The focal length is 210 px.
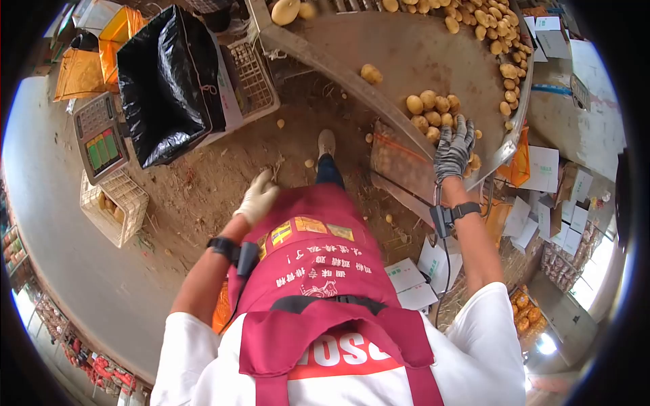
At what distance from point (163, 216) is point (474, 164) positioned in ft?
5.428

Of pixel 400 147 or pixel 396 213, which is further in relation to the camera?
pixel 396 213

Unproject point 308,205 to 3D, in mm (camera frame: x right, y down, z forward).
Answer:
(-23, 13, 601)

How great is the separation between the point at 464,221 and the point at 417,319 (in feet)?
0.732

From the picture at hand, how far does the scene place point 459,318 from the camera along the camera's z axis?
0.233 meters

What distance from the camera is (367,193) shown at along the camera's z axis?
123.5cm

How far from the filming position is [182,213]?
1.161m

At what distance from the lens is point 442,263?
47.71 inches

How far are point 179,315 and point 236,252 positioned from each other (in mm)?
171

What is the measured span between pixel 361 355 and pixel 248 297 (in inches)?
8.59

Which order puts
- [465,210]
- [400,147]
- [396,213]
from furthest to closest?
1. [396,213]
2. [400,147]
3. [465,210]

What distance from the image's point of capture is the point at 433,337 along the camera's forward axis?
0.544 feet

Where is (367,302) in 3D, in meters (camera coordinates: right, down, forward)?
(0.074, 0.146, 0.268)

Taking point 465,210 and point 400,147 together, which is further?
point 400,147

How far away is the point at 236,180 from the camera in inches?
43.97

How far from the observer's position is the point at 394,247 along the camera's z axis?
4.579ft

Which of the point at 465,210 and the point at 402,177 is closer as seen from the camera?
the point at 465,210

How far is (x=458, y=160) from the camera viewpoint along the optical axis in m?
0.353

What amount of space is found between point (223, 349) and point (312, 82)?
3.624ft

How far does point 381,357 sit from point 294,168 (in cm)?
104.4

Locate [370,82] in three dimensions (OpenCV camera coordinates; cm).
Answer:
(10.1, -21.9, 32.7)

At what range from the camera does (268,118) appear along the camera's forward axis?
99.4 centimetres

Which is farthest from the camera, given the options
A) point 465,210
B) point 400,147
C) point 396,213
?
point 396,213
